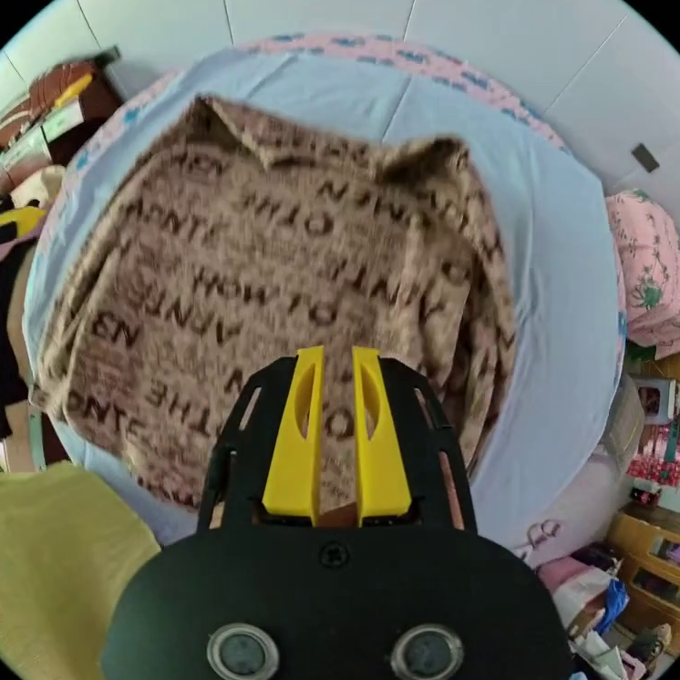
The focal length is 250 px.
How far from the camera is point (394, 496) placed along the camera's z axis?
59 millimetres

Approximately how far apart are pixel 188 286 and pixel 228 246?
2.99 inches

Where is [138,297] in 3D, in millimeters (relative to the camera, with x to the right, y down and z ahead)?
(-284, -66, 291)

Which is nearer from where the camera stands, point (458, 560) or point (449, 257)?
point (458, 560)

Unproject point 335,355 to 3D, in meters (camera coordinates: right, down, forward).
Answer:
(-0.005, 0.018, 0.304)

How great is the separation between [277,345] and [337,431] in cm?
12.7

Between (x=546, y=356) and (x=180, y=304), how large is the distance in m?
0.56

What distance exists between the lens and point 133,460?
0.851 ft

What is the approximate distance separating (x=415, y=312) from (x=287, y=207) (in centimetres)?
22.3

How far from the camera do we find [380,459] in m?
0.07

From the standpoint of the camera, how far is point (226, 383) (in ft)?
0.95

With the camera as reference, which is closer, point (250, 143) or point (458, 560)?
point (458, 560)

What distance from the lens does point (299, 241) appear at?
32.0 cm

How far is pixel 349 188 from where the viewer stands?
0.34 metres

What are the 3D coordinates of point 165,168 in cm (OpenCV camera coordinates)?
(-28.1, -28.8, 30.5)

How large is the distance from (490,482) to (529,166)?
627 mm

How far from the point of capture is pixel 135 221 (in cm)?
29.0

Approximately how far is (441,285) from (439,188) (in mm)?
178

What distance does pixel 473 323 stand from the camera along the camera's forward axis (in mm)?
295

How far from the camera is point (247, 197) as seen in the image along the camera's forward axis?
32.3cm
